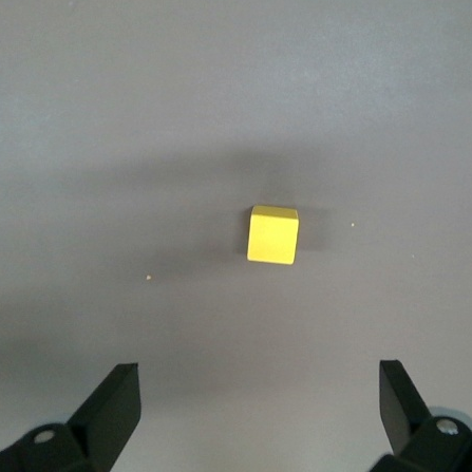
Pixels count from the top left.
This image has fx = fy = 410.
shift to point the jaws at the small bright yellow cube at pixel (274, 229) - 0.0cm to the right, 2.0cm up
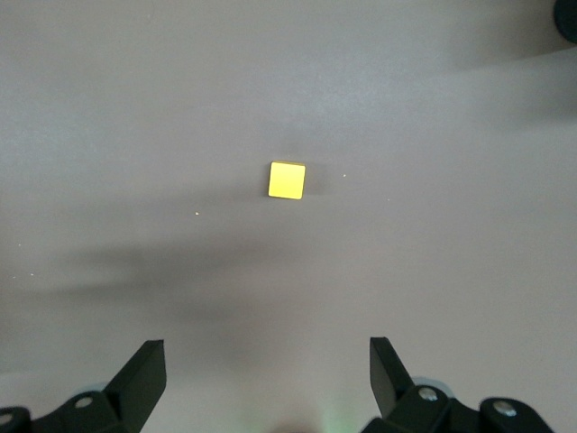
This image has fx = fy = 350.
shift to point the jaws at the small bright yellow cube at pixel (287, 175) - 0.9cm to the right, 8.1cm up
